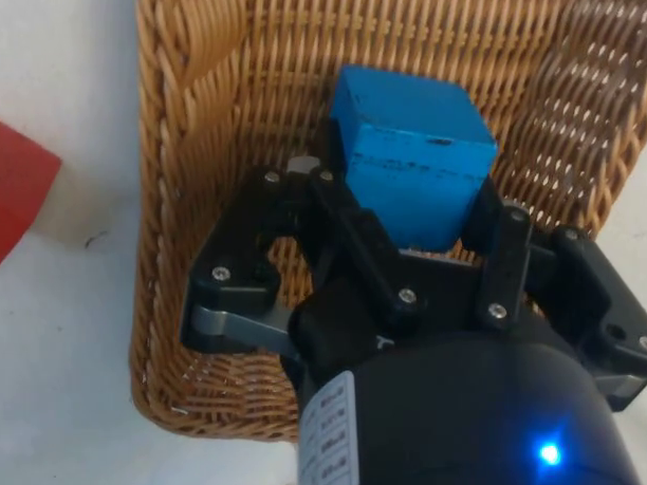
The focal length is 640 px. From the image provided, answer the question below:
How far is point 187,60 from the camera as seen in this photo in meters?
0.224

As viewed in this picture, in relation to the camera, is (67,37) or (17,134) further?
(17,134)

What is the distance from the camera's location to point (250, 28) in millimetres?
258

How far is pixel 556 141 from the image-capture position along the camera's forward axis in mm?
278

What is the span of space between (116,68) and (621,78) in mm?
204

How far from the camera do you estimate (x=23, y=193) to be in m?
0.270

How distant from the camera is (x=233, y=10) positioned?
0.246m

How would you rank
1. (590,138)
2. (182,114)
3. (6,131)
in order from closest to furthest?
(182,114), (590,138), (6,131)

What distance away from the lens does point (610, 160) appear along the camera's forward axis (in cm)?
25.3

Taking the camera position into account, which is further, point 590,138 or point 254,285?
point 590,138

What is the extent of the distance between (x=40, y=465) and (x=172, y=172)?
0.294 meters

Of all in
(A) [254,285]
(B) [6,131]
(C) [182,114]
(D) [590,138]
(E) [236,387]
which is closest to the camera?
(A) [254,285]

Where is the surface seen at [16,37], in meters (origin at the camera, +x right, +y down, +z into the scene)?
(-0.126, -0.084, 0.268)

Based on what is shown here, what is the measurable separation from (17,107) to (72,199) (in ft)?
0.164

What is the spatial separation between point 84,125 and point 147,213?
0.072 meters

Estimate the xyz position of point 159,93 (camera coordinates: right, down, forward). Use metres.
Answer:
(-0.057, -0.052, 0.225)

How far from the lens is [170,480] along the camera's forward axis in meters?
0.457

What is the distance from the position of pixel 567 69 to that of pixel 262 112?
0.421 ft

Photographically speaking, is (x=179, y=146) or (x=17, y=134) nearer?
(x=179, y=146)

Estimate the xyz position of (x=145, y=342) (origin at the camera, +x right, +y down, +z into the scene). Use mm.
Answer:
(-81, 46, 291)

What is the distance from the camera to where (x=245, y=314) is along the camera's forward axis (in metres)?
0.149

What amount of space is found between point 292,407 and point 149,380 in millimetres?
79

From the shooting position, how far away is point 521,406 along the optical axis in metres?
0.109
